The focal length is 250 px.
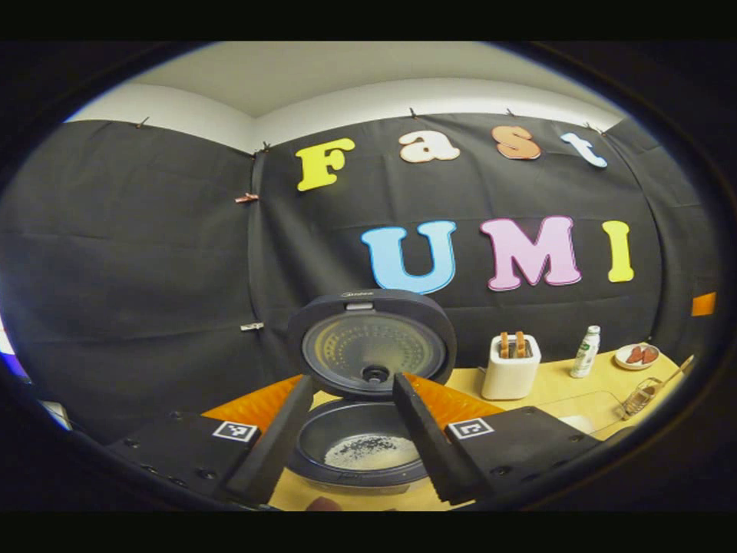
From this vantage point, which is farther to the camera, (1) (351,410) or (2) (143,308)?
(2) (143,308)

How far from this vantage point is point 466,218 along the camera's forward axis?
79.1cm

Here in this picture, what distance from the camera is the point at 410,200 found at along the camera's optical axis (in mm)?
842

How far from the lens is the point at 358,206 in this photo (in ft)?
2.958

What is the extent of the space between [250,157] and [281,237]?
59.6 cm

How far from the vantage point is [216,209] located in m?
0.880

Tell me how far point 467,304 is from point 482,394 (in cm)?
36.9

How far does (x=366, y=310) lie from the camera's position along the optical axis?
0.278 m

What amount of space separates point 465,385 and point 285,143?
136.8 cm

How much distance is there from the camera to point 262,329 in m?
1.032

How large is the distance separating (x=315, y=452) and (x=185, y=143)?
1309mm

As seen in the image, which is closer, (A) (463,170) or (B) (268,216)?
(A) (463,170)

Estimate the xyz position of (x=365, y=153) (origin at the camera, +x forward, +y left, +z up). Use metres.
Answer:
(0.882, 0.005, 0.564)

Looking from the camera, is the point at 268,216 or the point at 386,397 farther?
the point at 268,216

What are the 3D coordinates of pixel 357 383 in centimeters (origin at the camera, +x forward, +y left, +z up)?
(36.5, 1.6, -19.8)

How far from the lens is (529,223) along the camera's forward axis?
2.351 feet

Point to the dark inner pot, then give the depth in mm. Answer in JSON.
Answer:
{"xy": [361, 445], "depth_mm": 330}

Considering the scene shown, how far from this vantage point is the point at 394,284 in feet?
2.868
